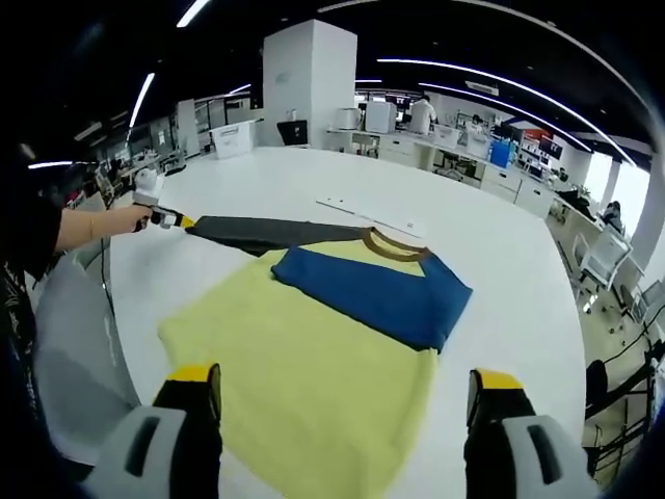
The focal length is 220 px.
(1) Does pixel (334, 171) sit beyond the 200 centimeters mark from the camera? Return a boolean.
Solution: False
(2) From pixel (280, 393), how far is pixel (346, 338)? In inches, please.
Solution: 4.2 inches
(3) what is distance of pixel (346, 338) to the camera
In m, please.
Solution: 0.262 meters
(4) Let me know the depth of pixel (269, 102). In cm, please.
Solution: 237.5 centimeters
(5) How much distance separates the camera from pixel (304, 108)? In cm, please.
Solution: 223.2 centimeters
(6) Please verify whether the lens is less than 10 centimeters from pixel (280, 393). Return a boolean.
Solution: False
